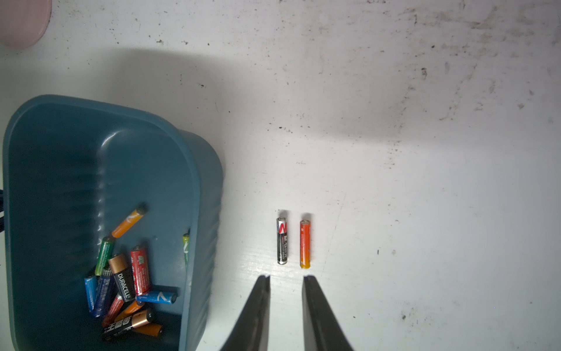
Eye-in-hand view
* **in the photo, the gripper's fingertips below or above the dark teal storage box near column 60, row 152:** below
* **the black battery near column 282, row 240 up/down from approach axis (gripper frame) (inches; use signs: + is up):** -2
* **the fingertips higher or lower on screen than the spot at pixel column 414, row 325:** higher
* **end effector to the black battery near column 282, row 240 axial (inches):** 3
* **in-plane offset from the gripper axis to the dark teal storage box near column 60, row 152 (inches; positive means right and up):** (-8, 1)
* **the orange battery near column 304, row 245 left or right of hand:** right
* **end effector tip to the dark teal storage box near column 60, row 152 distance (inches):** 9
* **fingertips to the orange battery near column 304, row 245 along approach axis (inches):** 3
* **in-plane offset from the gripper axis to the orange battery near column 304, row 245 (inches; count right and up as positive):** (1, -2)
